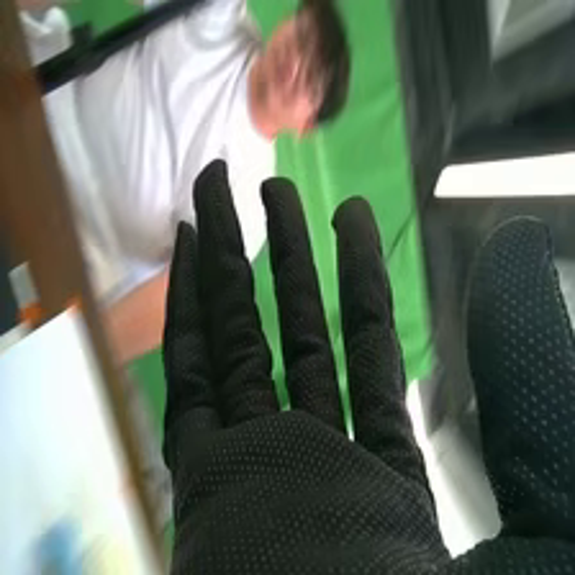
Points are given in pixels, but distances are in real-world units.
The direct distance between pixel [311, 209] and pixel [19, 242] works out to 1.3 m.
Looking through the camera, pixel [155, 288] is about 0.7 m away.
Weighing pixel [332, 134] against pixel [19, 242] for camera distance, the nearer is pixel [19, 242].
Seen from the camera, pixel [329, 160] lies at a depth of 1.6 m.
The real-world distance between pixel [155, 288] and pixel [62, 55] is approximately 0.4 m.
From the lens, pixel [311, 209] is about 1.6 m away.
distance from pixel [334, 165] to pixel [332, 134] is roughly 0.1 m
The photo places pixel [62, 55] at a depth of 0.4 m.
